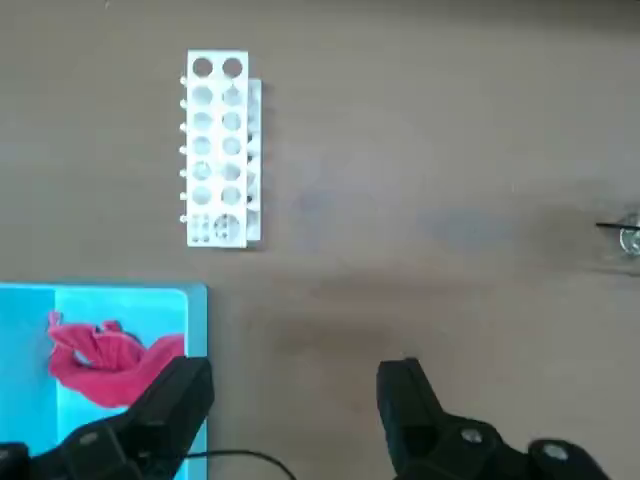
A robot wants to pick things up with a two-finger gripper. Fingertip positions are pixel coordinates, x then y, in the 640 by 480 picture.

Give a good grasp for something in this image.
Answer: [[182, 136], [255, 137]]

